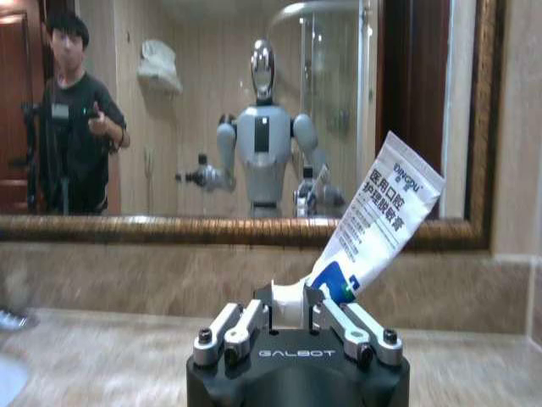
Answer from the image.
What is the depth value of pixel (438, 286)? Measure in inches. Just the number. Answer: 26.0
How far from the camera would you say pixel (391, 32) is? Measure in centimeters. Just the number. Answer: 145.8
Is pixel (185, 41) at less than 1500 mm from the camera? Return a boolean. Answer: false
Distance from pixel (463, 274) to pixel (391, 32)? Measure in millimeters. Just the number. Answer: 1166
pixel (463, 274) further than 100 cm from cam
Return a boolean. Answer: false
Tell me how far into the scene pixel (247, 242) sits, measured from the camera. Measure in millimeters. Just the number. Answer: 691
